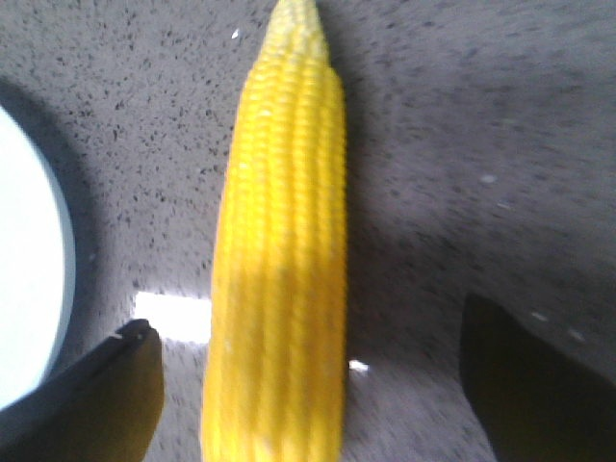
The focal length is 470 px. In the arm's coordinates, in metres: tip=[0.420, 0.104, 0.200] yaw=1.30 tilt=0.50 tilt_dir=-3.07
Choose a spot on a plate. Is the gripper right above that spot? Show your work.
Plate: pixel (37, 244)
Going straight down, the gripper lands at: (340, 327)
Gap right in the picture ~ -0.136 m
Gap up in the picture ~ 0.034 m
Picture right, in the arm's axes = (cos(yaw), sin(yaw)) = (cos(1.30), sin(1.30)) = (0.267, 0.964)
Picture up, in the arm's axes = (-sin(yaw), cos(yaw)) = (-0.964, 0.267)
Move = gap right * picture right + gap up * picture up = -0.136 * (0.267, 0.964) + 0.034 * (-0.964, 0.267) = (-0.069, -0.122) m
New position = tip + move = (0.420, 0.104) + (-0.069, -0.122) = (0.351, -0.018) m
Distance to move = sqrt((-0.069)**2 + (-0.122)**2) = 0.140 m
Lined up (within 0.02 m)? 0.140 >= 0.02, so no
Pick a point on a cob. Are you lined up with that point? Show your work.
Cob: pixel (274, 374)
Going straight down, the gripper lands at: (340, 327)
Gap right in the picture ~ -0.020 m
Gap up in the picture ~ -0.013 m
Picture right, in the arm's axes = (cos(yaw), sin(yaw)) = (cos(1.30), sin(1.30)) = (0.267, 0.964)
Picture up, in the arm's axes = (-sin(yaw), cos(yaw)) = (-0.964, 0.267)
Move = gap right * picture right + gap up * picture up = -0.020 * (0.267, 0.964) + (-0.013) * (-0.964, 0.267) = (0.007, -0.023) m
New position = tip + move = (0.420, 0.104) + (0.007, -0.023) = (0.427, 0.081) m
Distance to move = sqrt(0.007**2 + (-0.023)**2) = 0.024 m
Lined up (within 0.02 m)? 0.024 >= 0.02, so no
